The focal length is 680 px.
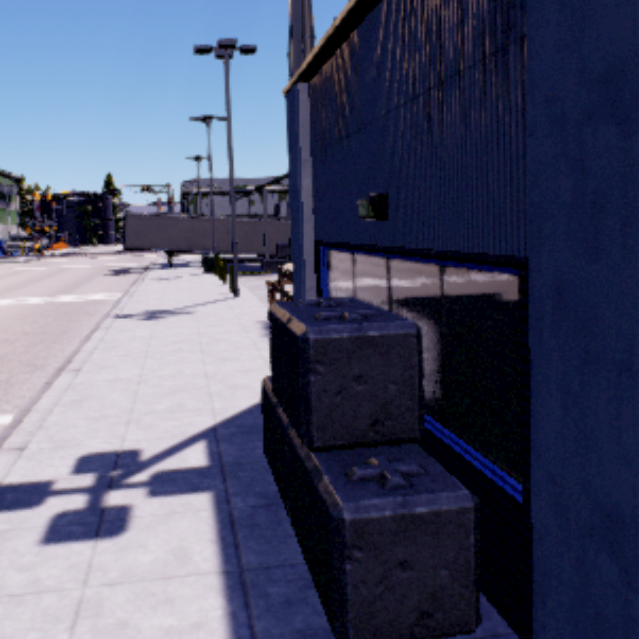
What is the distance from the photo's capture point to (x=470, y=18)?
469 cm

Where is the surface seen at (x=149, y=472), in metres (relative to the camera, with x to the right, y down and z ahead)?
(-1.99, 1.75, 7.89)

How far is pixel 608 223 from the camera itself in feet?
10.0

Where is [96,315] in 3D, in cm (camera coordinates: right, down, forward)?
(-838, -20, 2498)

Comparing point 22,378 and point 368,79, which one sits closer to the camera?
point 368,79

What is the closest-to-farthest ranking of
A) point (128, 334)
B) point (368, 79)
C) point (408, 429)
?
point (408, 429), point (368, 79), point (128, 334)

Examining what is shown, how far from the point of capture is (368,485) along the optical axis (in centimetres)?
476

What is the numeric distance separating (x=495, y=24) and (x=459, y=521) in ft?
10.6

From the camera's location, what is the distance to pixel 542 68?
3.46 metres

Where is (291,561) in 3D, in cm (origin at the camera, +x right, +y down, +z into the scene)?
(-25, 199, 577)

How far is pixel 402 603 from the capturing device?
180 inches

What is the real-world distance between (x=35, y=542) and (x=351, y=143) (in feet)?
17.8

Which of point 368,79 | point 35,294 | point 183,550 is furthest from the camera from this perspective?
point 35,294

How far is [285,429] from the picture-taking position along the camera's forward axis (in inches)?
252

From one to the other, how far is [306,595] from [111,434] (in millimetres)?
5005

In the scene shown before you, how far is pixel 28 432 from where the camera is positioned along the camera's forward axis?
949 cm

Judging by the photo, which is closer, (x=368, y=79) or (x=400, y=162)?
(x=400, y=162)

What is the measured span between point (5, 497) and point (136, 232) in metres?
44.5

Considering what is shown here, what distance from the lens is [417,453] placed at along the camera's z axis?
212 inches

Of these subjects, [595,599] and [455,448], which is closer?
[595,599]

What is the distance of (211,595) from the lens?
17.3 ft

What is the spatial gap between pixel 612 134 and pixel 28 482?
7.04 meters

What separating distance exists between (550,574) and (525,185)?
7.21ft
